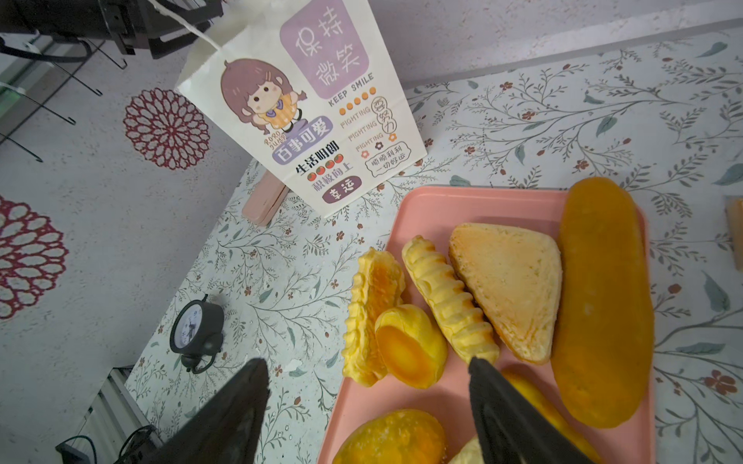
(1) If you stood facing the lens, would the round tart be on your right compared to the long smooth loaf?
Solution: yes
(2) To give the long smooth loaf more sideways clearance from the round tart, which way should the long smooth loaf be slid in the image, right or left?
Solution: right
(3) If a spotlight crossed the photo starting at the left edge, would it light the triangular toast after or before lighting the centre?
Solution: after
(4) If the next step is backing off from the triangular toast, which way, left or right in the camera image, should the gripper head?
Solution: left
